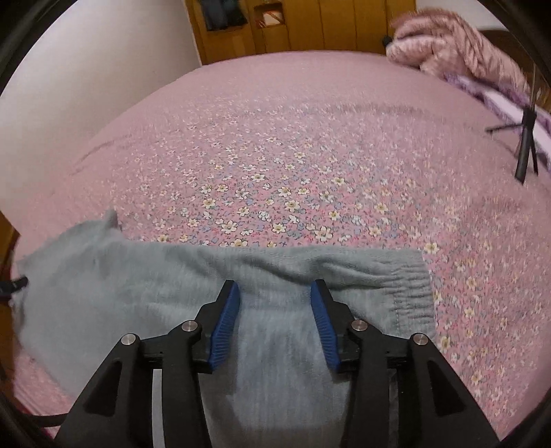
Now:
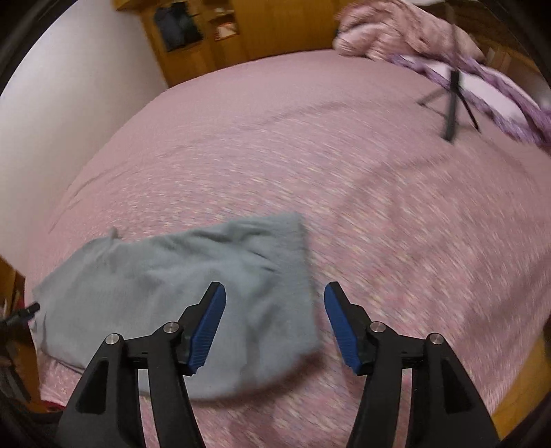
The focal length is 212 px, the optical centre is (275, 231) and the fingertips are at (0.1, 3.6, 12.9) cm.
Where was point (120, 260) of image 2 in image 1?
[113, 262]
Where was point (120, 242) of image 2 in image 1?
[116, 235]
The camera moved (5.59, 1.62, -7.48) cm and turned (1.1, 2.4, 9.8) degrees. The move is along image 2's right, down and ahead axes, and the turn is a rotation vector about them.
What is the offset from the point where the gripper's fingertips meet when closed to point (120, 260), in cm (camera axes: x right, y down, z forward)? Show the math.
Same point in image 1: (113, 262)
Lens distortion: too large to triangulate
Depth ≈ 19.5 cm
Right of the camera ≈ -18.0 cm
Down from the camera ≈ 3.4 cm
From the fingertips = (right, down, depth) - fingertips = (-18.0, 3.4, 19.5) - (0.1, 3.6, 12.9) = (-18.1, -0.2, 6.6) cm
Between the fingers? no
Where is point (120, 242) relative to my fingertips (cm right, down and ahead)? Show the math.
Same point in image 1: (116, 235)
Lens distortion: too large to triangulate
Depth ≈ 21.7 cm
Right of the camera ≈ -19.9 cm
Down from the camera ≈ 1.4 cm
From the fingertips = (right, down, depth) - fingertips = (-19.9, 1.4, 21.7) - (0.1, 3.6, 12.9) = (-20.0, -2.2, 8.8) cm
Between the fingers? no
